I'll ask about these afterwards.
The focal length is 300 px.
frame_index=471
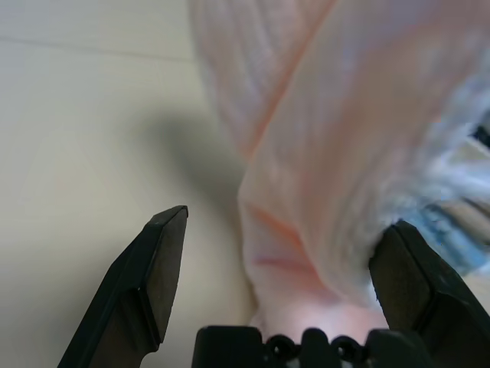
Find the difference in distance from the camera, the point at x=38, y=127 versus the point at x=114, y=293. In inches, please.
5.6 in

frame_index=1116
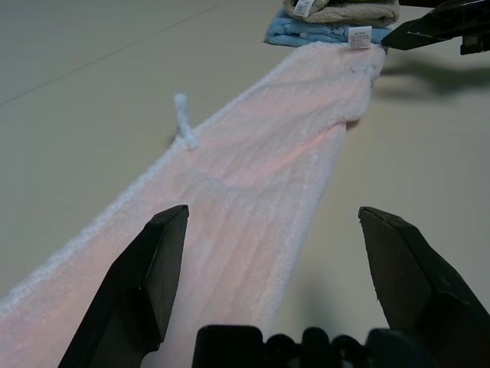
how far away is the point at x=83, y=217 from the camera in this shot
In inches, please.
8.3 in

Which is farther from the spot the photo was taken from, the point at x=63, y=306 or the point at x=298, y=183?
the point at x=298, y=183

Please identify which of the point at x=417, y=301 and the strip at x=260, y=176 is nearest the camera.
the point at x=417, y=301

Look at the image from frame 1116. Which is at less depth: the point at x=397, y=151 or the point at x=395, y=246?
the point at x=395, y=246

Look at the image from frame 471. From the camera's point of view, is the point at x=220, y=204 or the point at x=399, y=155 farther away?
the point at x=220, y=204

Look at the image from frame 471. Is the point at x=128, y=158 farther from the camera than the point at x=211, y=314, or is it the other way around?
the point at x=128, y=158

